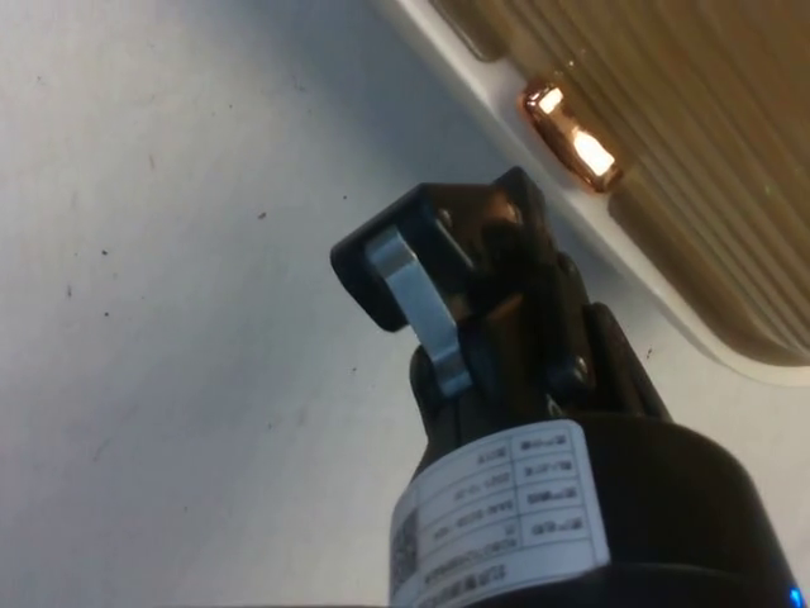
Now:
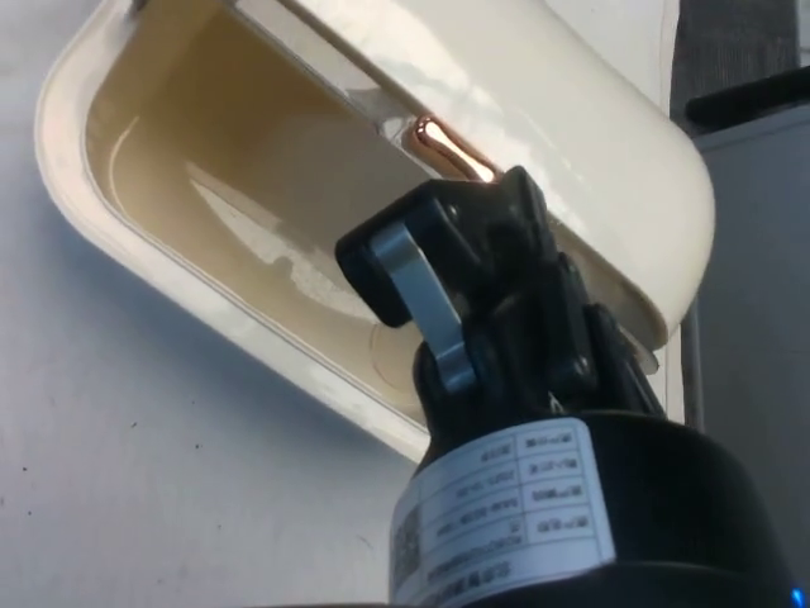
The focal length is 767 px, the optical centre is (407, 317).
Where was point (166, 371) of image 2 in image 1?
[314, 148]
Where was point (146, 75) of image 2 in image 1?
out of view
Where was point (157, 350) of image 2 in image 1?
[305, 113]
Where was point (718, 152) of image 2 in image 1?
out of view
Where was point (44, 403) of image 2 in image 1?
[140, 164]
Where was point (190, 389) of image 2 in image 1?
[343, 180]
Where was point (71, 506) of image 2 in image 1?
[165, 314]
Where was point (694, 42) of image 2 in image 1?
out of view
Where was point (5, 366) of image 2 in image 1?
[87, 98]
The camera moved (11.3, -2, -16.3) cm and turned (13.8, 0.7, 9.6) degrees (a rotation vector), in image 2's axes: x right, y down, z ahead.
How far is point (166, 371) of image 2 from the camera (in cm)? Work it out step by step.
Match in image 1: (314, 148)
Lens distortion: small
Without the rotation = (314, 148) rotated by (-13.8, -0.7, -9.6) degrees = (295, 353)
Disparity in x = 295 - 166 = 129 px
Pixels from centre = 295 - 407 = -112 px
Depth = (focal length * move right - pixels from centre * move ahead) / disparity = (767 * 11.3 - (-112) * (-16.3)) / 129 = (8667.1 - 1825.6) / 129 = 6841.5 / 129 = 53.0 cm
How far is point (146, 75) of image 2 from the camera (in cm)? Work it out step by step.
Match in image 1: out of view, so can't triangulate
Estimated depth ~ 48.3 cm
